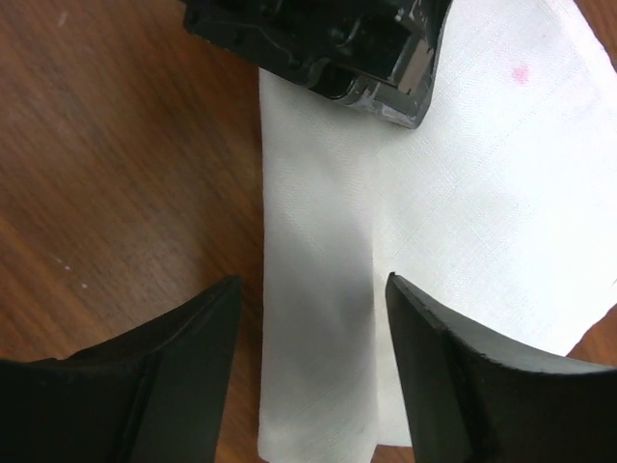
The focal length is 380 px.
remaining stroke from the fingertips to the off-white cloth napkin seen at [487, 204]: 4.6 cm.
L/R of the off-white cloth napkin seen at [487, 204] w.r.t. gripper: Right.
